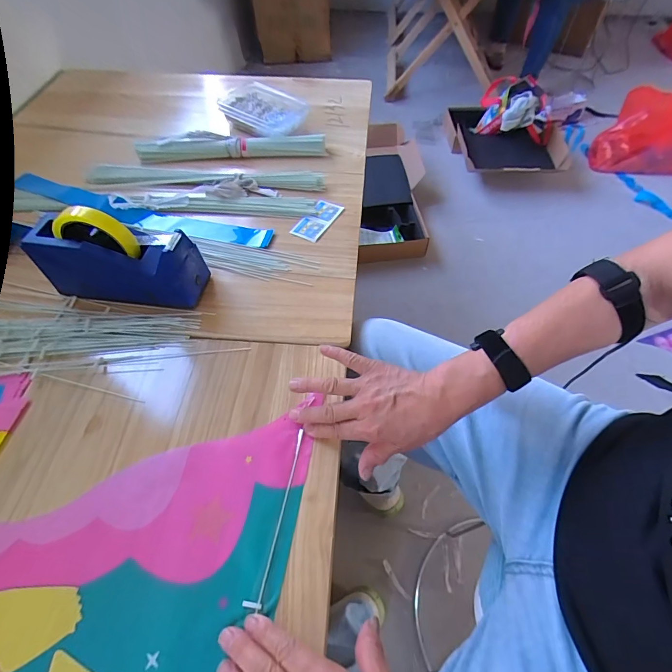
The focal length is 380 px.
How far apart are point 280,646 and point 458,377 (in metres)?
0.27

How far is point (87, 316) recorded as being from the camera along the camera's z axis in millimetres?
530

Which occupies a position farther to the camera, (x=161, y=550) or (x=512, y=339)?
(x=161, y=550)

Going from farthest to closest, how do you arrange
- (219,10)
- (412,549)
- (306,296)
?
(219,10), (412,549), (306,296)

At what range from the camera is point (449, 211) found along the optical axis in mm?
1363

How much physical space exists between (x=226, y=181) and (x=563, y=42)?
2.09 metres

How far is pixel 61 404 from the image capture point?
467 mm

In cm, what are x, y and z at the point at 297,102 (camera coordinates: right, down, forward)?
(-7.8, -48.0, 77.6)

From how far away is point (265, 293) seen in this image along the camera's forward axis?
0.56 metres

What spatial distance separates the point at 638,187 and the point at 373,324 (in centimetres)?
152.6

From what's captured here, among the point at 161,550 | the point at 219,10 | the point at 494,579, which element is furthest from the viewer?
the point at 219,10

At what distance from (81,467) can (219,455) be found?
0.15 meters

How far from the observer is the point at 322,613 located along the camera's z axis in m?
0.35

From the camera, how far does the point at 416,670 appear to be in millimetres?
710

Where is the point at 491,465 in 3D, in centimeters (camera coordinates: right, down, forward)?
(17.4, 14.4, 42.1)

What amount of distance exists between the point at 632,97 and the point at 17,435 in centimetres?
199.9

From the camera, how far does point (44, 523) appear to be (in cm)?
39.4

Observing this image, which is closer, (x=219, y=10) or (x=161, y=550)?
(x=161, y=550)

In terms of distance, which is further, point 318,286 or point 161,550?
point 318,286

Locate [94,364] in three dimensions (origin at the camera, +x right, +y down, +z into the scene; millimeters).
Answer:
(-305, 35, 493)

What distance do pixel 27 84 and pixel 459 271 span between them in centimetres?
124.7

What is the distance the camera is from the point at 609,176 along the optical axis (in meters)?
1.48

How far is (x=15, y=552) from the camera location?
0.38 metres
